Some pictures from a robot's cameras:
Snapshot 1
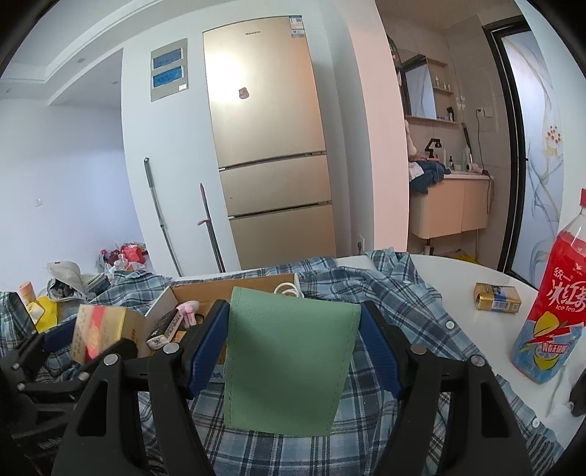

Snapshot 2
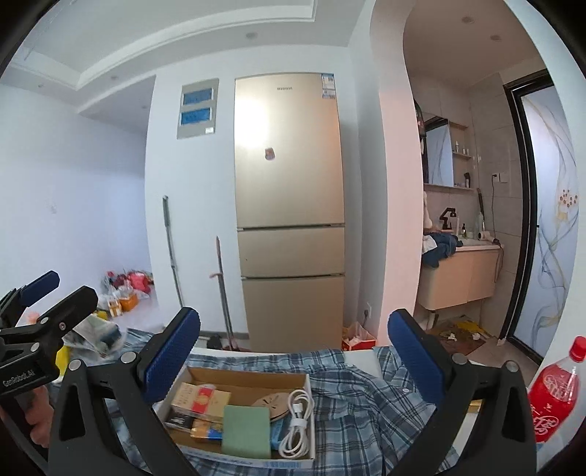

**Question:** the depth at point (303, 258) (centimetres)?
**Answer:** Around 109.3 cm

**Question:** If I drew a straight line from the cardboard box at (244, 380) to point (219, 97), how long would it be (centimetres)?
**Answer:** Around 180.8 cm

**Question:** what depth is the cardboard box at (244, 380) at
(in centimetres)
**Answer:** Around 36.2 cm

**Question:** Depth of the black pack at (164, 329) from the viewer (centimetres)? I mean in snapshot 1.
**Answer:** Around 26.3 cm

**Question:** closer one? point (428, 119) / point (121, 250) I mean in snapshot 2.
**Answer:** Point (428, 119)

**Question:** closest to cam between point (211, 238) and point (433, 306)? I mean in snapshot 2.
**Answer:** Point (433, 306)

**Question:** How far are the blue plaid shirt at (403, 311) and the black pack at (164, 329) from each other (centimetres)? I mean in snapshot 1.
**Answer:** Around 31.7 cm

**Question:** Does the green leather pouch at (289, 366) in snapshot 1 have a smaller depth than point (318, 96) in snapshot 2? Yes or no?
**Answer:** Yes

